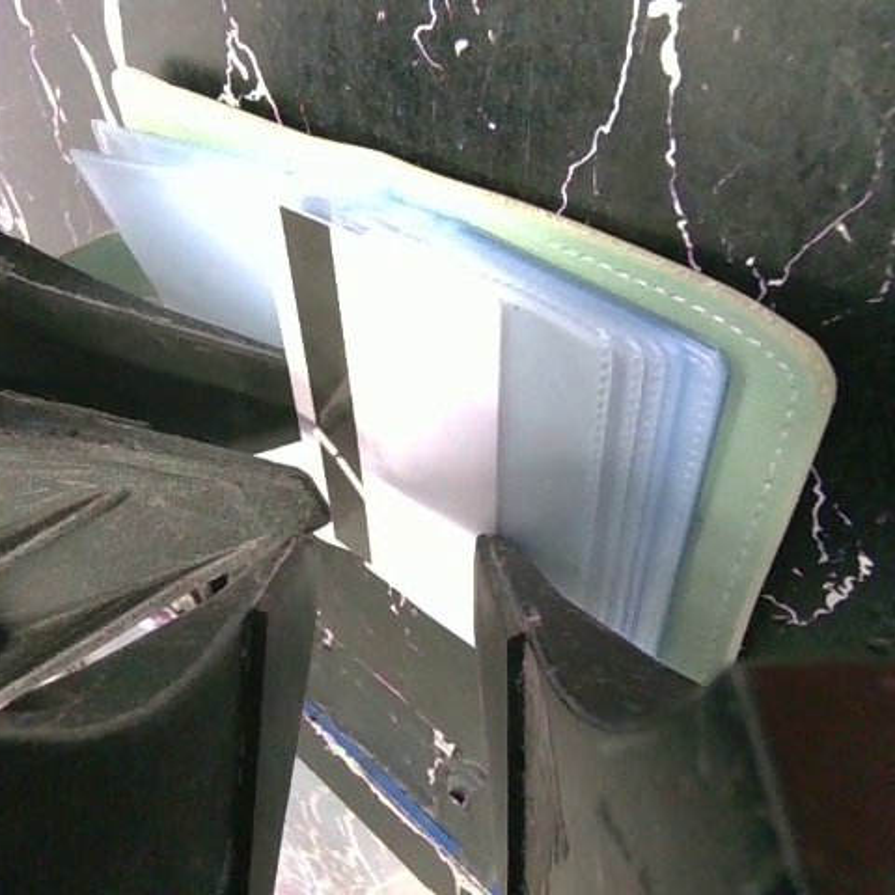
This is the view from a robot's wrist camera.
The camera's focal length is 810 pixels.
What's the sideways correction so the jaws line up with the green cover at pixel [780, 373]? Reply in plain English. About 1.9 in right, I think.
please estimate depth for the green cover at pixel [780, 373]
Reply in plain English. Roughly 3.8 in.
